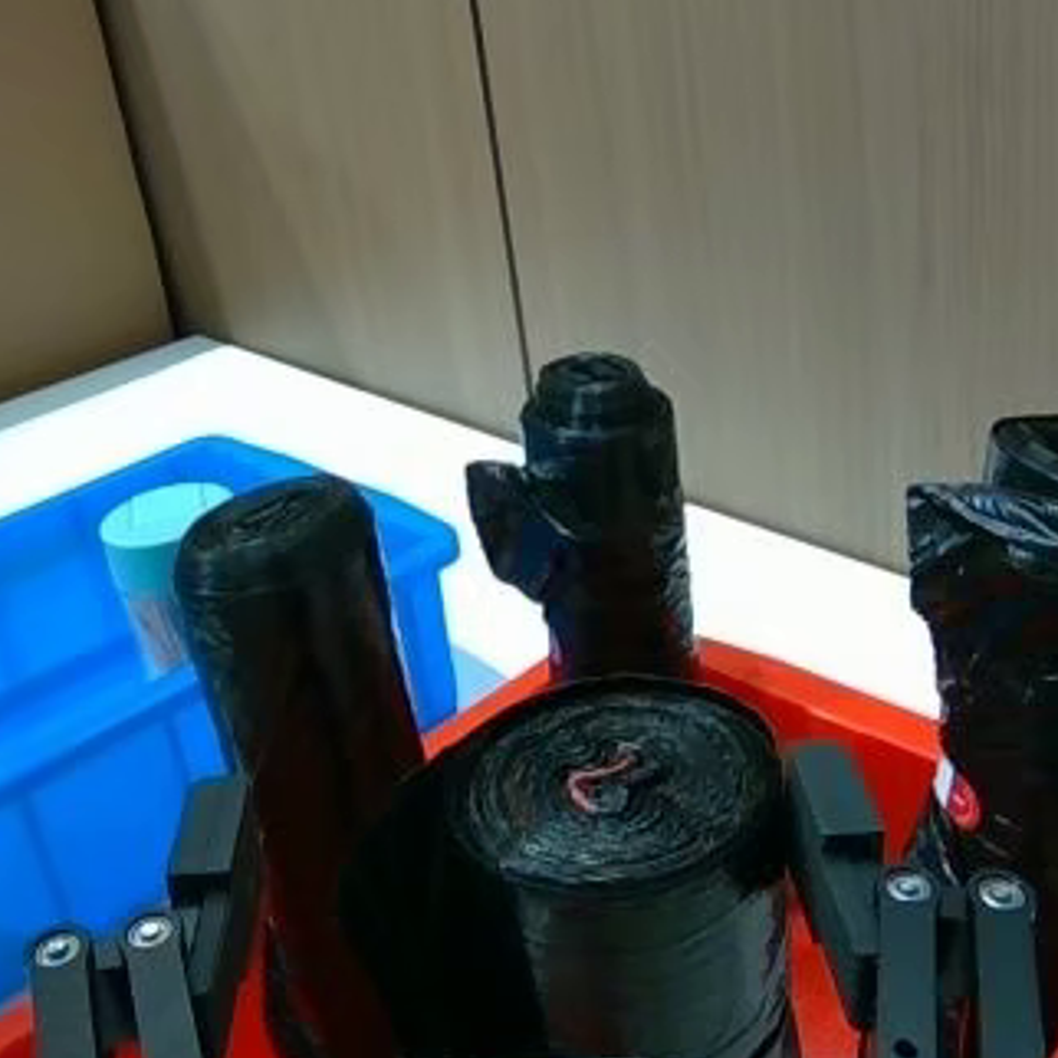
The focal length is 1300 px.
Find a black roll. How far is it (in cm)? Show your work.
Pixel: (579, 524)
Edge pixels: (477, 526), (680, 510)
Size in the image = sqrt((680 - 477)**2 + (526 - 510)**2) = 204 px
Actual size ~ 5.2 cm
Distance from the camera = focal length * actual size / size in the image = 1300 * 5.2 / 204 = 33.1 cm
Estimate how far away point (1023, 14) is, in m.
0.41
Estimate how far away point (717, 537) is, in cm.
58.5
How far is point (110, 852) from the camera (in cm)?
38.6
